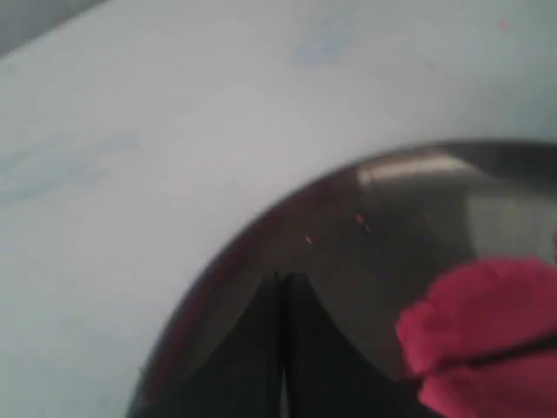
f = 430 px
the plate at (262,228) depth estimate (m)	0.22
depth of the dough at (487,323) (m)	0.17
viewer distance to point (533,186) (m)	0.21
viewer distance to point (187,253) (m)	0.22
point (461,158) depth (from camera) (m)	0.23
range to point (177,150) (m)	0.29
direct distance the plate at (262,228)–the dough at (487,323) (m)	0.11
point (120,168) or point (549,32) farther away	point (549,32)
